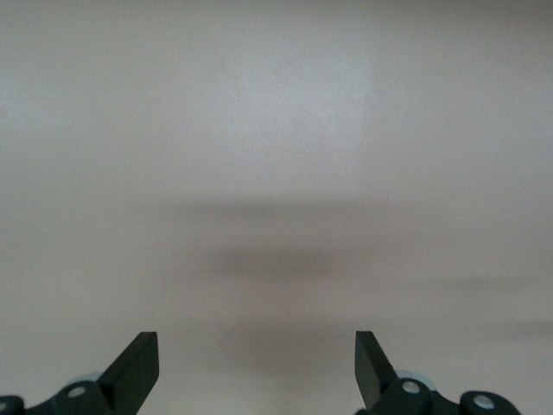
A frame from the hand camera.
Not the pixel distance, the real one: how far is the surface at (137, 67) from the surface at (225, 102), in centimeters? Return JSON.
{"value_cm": 13.6}

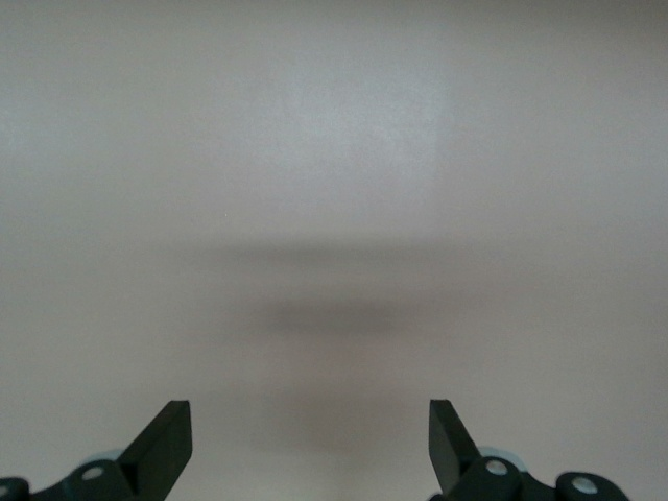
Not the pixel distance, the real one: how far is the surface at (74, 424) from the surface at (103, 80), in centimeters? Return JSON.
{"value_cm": 47.8}

